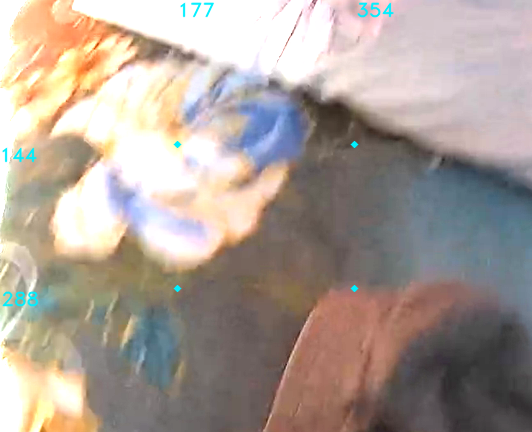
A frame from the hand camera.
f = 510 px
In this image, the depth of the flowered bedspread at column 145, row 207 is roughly 33.4 cm.
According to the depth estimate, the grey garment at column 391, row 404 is 21.1 cm from the camera.
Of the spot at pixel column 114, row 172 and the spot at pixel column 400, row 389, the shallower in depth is the spot at pixel column 400, row 389.
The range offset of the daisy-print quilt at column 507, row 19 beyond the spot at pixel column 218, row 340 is 7.1 cm.
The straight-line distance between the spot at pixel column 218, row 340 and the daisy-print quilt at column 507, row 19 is 32.3 cm.
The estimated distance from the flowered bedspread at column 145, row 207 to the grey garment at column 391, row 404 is 20.6 cm.
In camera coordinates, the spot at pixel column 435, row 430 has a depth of 20.7 cm.
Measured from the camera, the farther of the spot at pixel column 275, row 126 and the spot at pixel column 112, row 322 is the spot at pixel column 275, row 126.
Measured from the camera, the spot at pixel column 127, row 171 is 35.3 cm away.
